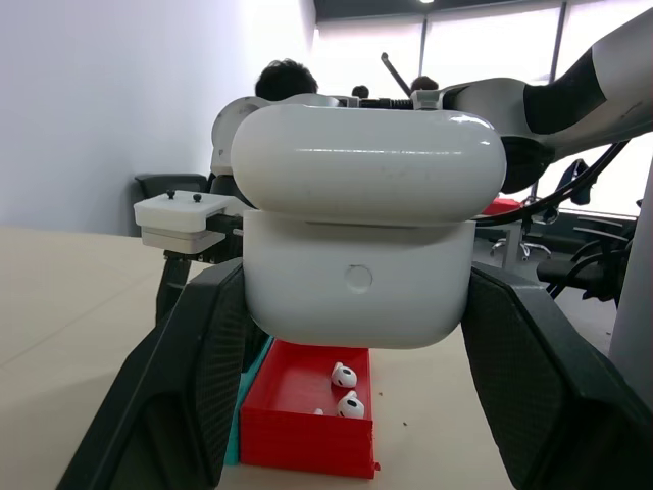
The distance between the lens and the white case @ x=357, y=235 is 8.3 centimetres.
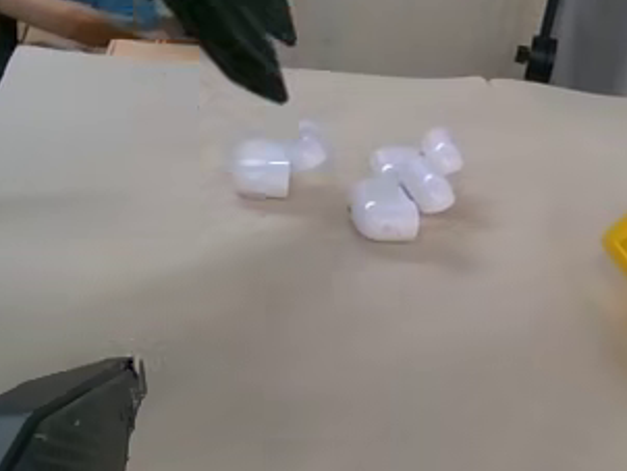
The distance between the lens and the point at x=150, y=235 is 41.9 centimetres.
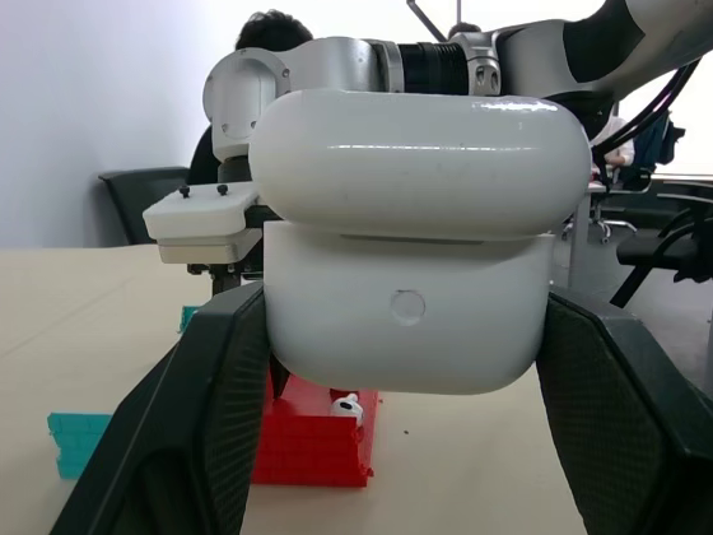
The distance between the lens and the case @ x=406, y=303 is 8.3 centimetres.
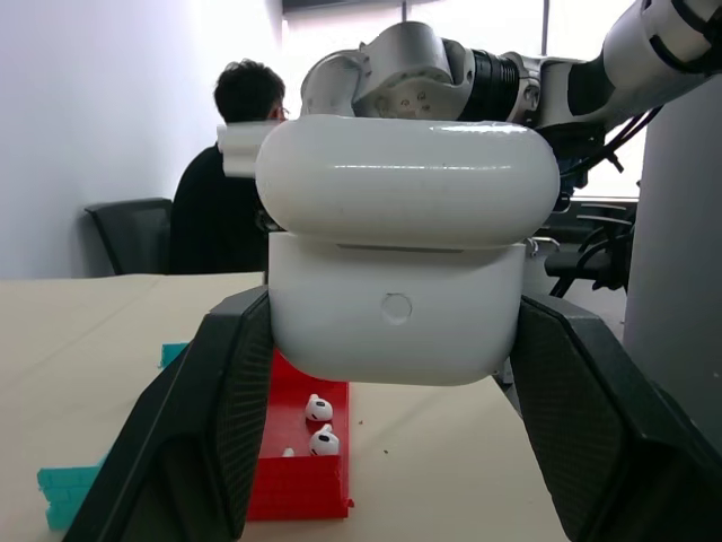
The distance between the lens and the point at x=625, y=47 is 27.4 centimetres.
